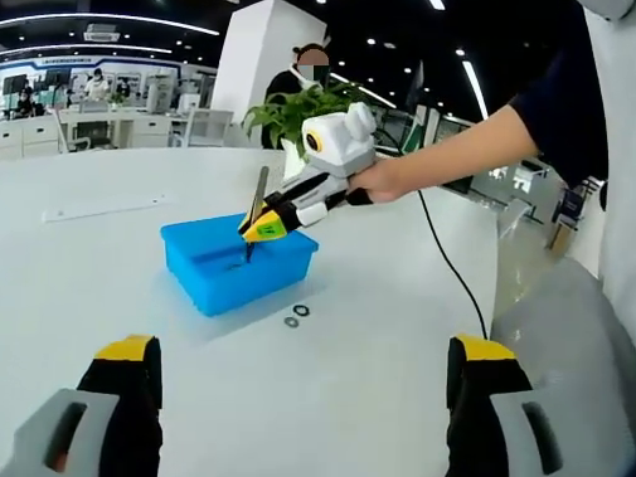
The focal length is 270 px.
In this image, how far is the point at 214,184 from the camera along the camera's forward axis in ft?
2.06

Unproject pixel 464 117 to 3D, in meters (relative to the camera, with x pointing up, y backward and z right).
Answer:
(2.404, -4.448, 3.044)

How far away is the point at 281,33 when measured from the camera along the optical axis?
8.731 ft

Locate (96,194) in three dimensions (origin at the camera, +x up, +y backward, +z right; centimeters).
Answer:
(8.3, -40.0, -45.3)

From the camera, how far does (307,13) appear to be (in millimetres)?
2732

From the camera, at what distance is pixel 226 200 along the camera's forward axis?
0.54 m

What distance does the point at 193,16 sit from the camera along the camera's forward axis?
3.04 m

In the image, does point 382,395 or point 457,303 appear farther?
point 457,303

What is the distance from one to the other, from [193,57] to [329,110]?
237.90 inches

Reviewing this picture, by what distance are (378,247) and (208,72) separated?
6.36 metres

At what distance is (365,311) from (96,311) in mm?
308

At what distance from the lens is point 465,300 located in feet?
1.29

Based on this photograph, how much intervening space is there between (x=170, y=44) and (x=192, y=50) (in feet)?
1.82

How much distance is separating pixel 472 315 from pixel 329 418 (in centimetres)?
29.1

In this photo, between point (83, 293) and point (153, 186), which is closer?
point (83, 293)

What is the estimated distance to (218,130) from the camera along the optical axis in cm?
239.0

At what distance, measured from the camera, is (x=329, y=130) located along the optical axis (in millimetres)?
266

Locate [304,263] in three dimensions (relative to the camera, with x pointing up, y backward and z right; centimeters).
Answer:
(-3.2, -33.5, -1.7)

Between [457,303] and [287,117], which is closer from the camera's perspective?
[457,303]

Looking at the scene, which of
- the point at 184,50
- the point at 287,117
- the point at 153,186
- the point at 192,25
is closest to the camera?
the point at 153,186

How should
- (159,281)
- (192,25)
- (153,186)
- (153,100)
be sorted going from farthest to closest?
(192,25)
(153,100)
(153,186)
(159,281)

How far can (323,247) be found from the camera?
1.487 feet

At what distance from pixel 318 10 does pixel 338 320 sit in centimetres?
418.3
